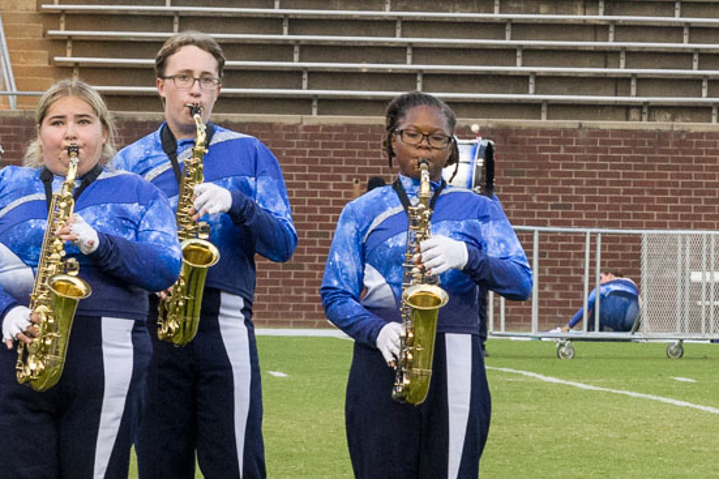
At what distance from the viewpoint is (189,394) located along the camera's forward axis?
1136 centimetres

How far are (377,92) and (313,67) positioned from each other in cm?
76

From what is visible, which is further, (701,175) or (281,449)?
(701,175)

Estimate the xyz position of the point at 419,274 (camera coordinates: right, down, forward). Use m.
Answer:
(0.16, 0.09, 10.13)

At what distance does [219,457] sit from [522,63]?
32.2m

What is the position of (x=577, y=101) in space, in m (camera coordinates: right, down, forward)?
(2.42, -1.54, 42.40)

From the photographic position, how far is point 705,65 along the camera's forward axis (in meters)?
43.9

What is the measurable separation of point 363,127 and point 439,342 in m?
30.0

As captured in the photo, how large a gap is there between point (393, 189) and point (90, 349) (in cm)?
98

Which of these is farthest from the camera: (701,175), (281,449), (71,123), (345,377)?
(701,175)

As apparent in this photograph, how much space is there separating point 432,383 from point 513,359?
70.8 feet

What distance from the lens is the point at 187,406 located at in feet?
37.3

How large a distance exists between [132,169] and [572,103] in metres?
31.4

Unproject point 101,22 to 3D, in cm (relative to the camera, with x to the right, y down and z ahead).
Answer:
(-291, -244, 4291)

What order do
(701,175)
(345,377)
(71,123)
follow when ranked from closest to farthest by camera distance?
(71,123) → (345,377) → (701,175)

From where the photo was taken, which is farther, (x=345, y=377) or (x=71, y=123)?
(x=345, y=377)

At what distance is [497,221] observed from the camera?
10.6 meters

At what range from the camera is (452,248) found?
9978 millimetres

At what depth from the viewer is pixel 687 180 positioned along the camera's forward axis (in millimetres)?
41437

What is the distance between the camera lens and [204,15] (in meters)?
43.1

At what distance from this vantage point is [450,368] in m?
10.3

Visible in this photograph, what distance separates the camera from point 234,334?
11.3m

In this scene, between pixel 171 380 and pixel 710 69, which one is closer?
pixel 171 380
